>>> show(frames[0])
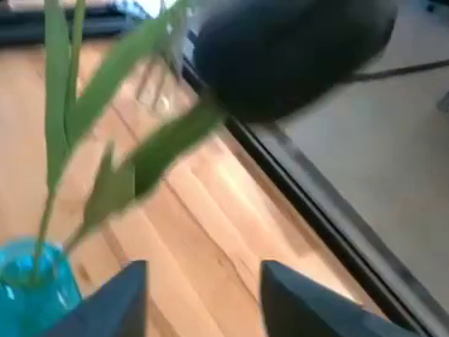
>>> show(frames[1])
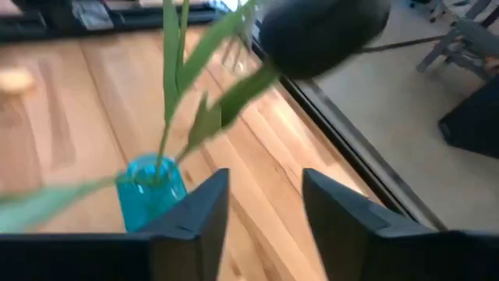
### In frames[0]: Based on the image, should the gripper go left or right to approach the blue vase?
left

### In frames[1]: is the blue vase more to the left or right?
left

